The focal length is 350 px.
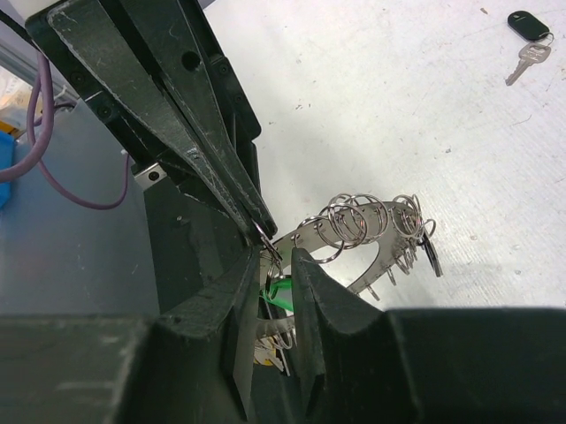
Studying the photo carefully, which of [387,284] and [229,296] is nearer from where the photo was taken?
[229,296]

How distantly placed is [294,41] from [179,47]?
0.419 m

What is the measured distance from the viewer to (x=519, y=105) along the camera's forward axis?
0.336 meters

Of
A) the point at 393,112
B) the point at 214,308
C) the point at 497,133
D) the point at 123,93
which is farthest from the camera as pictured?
the point at 393,112

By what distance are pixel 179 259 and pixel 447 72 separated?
38.8cm

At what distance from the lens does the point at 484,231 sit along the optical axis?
0.308 meters

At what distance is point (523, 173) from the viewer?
31.2 centimetres

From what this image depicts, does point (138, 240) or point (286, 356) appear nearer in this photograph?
point (286, 356)

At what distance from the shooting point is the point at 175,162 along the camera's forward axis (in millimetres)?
183

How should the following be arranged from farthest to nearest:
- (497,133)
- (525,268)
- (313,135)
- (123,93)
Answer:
(313,135) → (497,133) → (525,268) → (123,93)

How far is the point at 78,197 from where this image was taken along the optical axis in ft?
1.998

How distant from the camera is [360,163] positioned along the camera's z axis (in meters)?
0.389

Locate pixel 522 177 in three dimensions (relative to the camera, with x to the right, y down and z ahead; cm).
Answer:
(21.7, -3.0, 31.1)

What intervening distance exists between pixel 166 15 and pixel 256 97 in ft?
1.227

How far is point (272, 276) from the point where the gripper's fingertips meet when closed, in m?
0.018

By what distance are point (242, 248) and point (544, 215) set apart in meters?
0.299

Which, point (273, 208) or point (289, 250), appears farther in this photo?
point (273, 208)

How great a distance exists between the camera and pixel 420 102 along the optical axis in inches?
15.17

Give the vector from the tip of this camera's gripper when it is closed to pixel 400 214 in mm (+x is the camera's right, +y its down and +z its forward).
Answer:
(63, -17, 26)

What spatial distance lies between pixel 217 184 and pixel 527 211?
285 millimetres

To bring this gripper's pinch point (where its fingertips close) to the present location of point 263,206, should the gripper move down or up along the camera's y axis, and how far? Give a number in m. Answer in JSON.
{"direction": "up", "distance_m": 0.021}

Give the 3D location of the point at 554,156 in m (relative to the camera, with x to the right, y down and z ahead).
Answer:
(0.244, -0.048, 0.306)

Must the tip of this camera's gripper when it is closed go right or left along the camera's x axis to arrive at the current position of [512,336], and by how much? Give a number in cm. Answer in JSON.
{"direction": "right", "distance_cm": 2.4}

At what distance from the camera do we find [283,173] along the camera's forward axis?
431 mm

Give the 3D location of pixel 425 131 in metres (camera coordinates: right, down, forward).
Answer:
(0.154, -0.085, 0.370)

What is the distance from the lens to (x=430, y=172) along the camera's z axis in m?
0.350

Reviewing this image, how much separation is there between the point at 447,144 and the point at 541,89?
9.8 cm
